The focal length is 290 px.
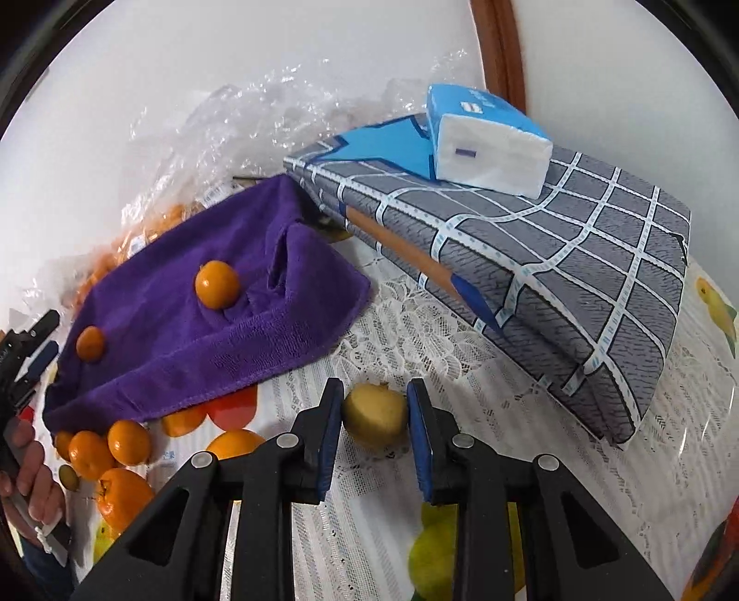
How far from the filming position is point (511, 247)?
113 millimetres

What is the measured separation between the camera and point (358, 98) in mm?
324

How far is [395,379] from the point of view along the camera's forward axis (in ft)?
0.433

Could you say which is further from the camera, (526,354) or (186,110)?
(186,110)

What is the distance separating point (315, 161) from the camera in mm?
208

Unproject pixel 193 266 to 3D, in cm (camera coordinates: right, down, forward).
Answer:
(-18.0, -4.8, 23.9)

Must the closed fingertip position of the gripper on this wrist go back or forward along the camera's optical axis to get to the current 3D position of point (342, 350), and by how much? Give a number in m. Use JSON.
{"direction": "forward", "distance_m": 0.020}

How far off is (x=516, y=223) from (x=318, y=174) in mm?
144

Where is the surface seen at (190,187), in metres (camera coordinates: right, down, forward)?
(-0.263, -0.183, 0.315)

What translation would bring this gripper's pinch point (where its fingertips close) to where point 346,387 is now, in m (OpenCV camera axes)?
(-0.015, -0.001, 0.005)

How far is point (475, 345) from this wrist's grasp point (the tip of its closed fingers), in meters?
0.054

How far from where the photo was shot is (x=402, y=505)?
0.311ft

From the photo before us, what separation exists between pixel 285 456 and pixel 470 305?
9.9 cm

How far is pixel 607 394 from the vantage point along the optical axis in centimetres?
7.5

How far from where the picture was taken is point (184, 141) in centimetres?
29.7

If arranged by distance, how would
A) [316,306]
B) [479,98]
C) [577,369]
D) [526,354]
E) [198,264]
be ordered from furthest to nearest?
[198,264], [479,98], [316,306], [526,354], [577,369]

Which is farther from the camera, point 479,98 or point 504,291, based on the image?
point 479,98

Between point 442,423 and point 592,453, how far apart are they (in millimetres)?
77

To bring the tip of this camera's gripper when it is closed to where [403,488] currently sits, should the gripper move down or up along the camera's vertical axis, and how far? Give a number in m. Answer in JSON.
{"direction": "down", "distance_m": 0.033}

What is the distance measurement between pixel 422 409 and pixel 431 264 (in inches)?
3.06

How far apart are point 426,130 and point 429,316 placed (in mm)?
240

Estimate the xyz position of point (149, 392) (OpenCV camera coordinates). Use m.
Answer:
(-0.135, 0.046, 0.127)

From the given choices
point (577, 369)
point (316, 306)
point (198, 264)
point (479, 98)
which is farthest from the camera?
point (198, 264)

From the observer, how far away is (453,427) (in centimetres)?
8.5

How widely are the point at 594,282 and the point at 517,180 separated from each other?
0.109 meters

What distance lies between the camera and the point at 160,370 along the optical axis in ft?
0.404

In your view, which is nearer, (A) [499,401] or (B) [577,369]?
(B) [577,369]
